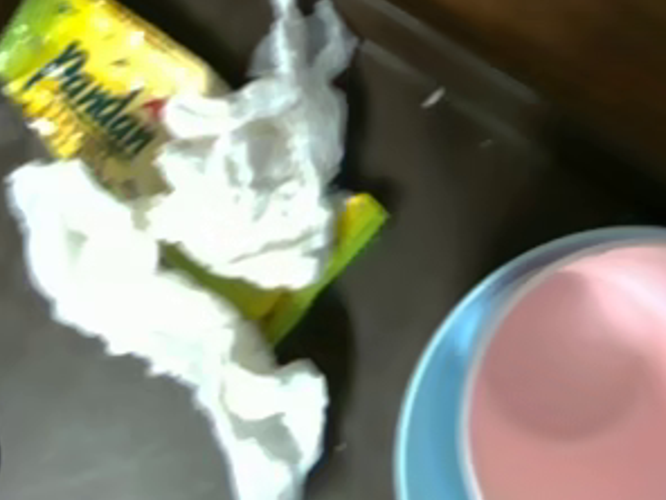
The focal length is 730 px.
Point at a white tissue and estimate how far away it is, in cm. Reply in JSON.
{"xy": [158, 320], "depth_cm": 21.1}
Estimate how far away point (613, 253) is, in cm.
19.8
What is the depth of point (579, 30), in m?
0.24
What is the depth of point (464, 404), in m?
0.19
